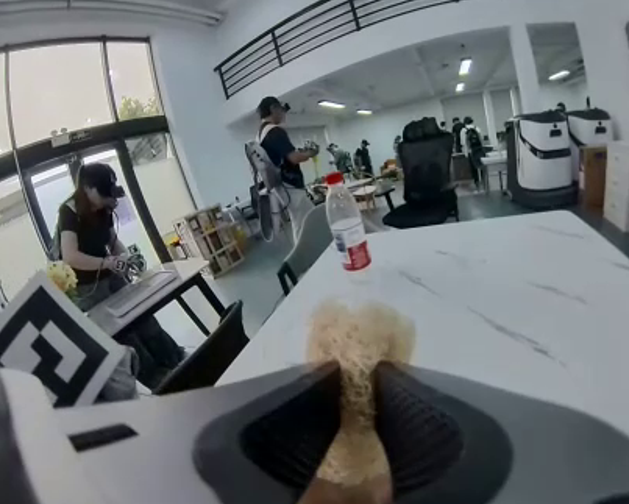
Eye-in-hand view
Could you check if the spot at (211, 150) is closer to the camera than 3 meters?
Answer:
no
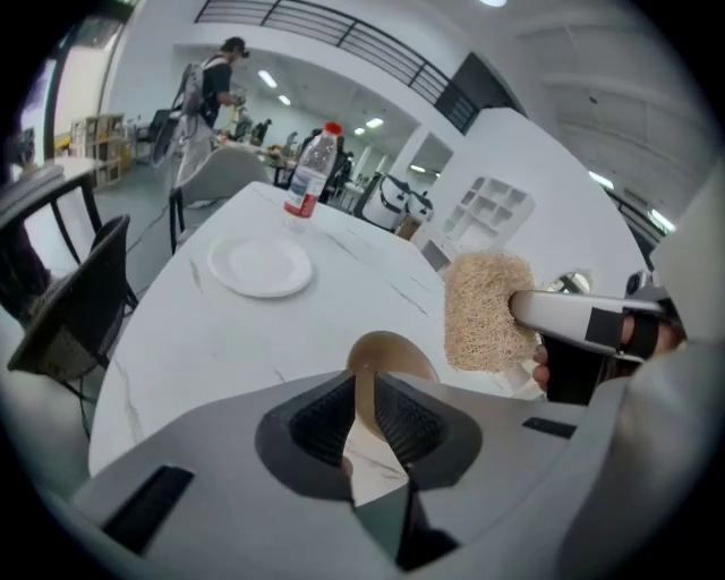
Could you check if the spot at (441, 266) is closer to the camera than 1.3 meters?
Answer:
no
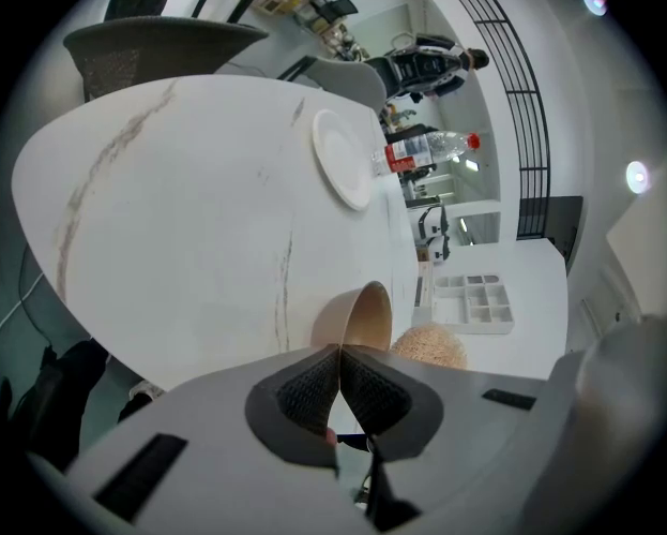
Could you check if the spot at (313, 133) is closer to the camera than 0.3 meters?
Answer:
yes
